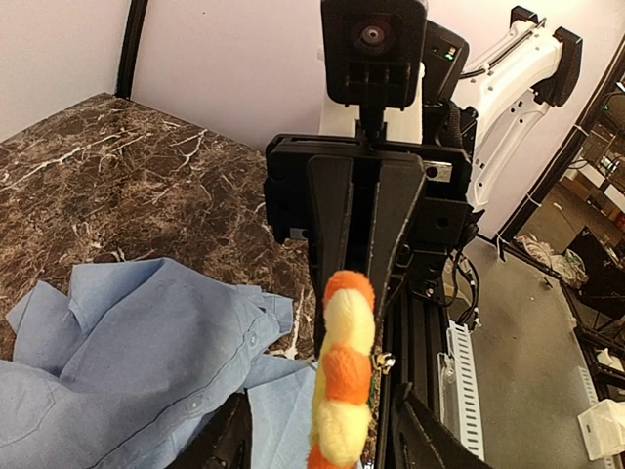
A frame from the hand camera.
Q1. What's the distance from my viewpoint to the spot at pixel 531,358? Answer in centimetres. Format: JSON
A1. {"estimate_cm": 47.6}

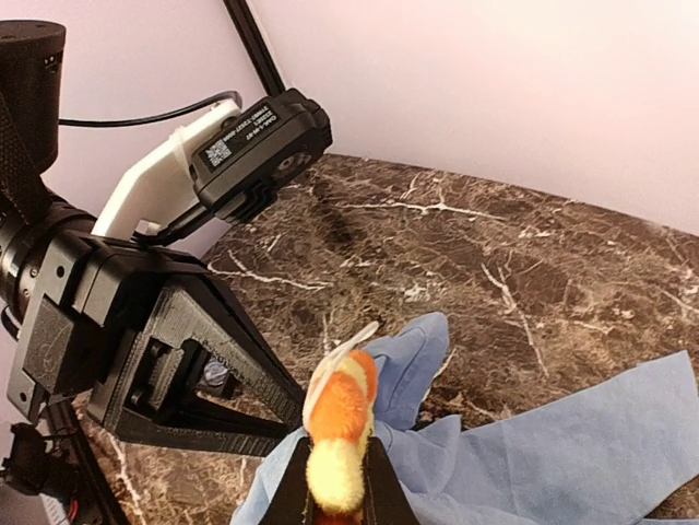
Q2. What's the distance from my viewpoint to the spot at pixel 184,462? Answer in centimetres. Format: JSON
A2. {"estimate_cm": 38.8}

